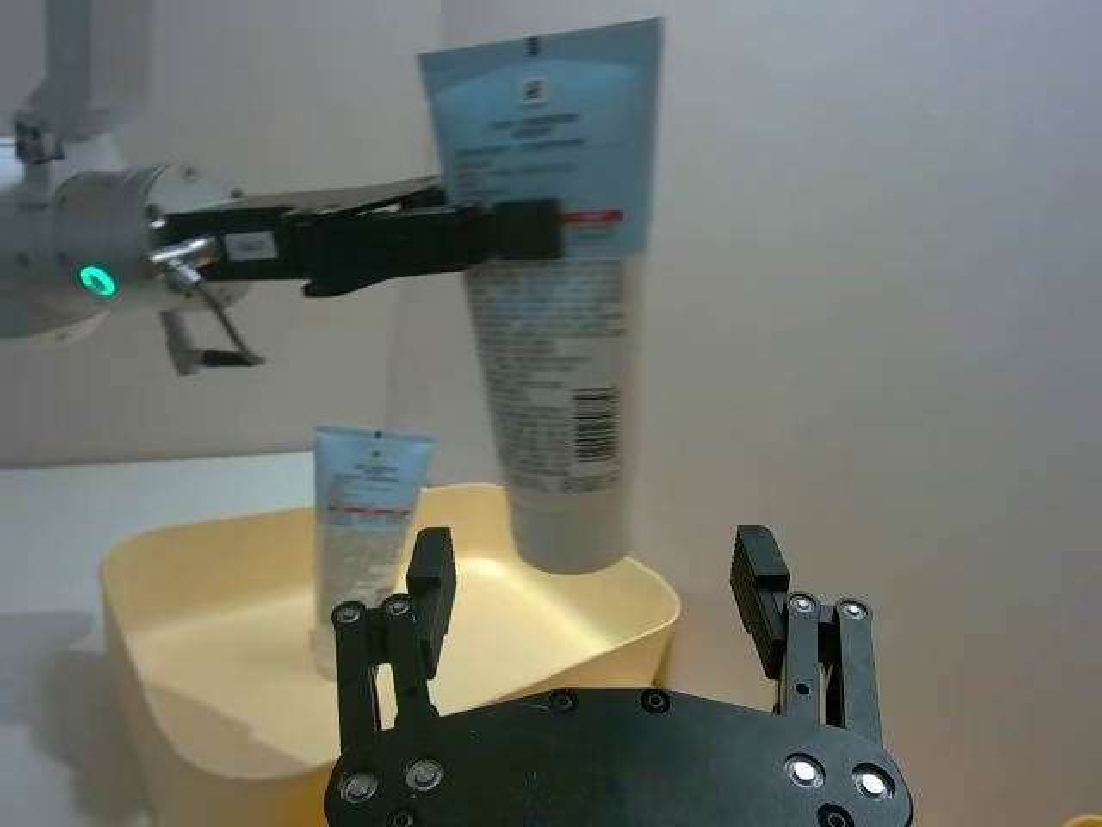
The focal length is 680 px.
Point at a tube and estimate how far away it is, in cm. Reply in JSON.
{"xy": [548, 116], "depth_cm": 19.2}
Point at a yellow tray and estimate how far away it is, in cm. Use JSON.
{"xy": [209, 602], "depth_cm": 49.4}
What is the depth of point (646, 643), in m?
0.465
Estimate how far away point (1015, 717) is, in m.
0.345
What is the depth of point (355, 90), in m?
0.743
